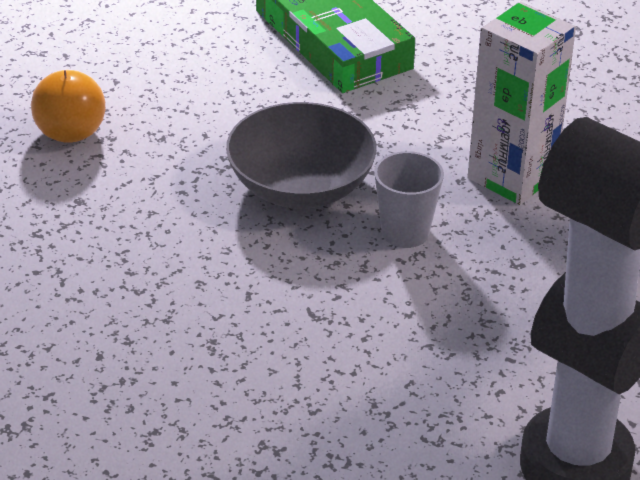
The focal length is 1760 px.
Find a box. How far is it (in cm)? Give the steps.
Position in the image: (519, 99)
Endpoints: (506, 197), (531, 6)
Size in the image = sqrt((531 - 506)**2 + (197 - 6)**2) = 193 px
Real size ~ 21.1 cm
Depth = focal length * real size / size in the image = 1760 * 21.1 / 193 = 192.4 cm
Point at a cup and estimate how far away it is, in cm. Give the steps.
Position in the image: (407, 196)
Endpoints: (391, 244), (414, 152)
Size in the image = sqrt((414 - 391)**2 + (244 - 152)**2) = 95 px
Real size ~ 9.9 cm
Depth = focal length * real size / size in the image = 1760 * 9.9 / 95 = 183.4 cm
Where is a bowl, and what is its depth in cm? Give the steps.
Position in the image: (301, 153)
Endpoints: (228, 155), (375, 155)
Size in the image = 375 - 228 = 147 px
Real size ~ 15.8 cm
Depth = focal length * real size / size in the image = 1760 * 15.8 / 147 = 189.2 cm
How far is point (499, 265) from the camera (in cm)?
182.2
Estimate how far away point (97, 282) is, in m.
1.793
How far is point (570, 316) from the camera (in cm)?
146.4
